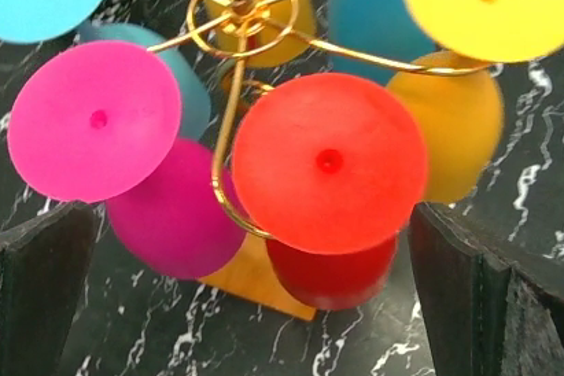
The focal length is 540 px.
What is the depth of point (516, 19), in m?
0.226
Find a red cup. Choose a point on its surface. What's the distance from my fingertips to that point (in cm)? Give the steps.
Where the fingertips would meet: at (250, 210), depth: about 14.9 cm
Red cup: at (331, 282), depth: about 29.2 cm
Ahead = object depth - fingertip depth = 29.2 - 14.9 = 14.3 cm
Right of the fingertips: about 3.6 cm
Down from the fingertips: about 5.5 cm
Total distance = sqrt(ahead^2 + right^2 + down^2) = sqrt(14.3^2 + 3.6^2 + 5.5^2) = 15.7 cm
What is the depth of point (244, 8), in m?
0.267
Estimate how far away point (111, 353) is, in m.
0.522
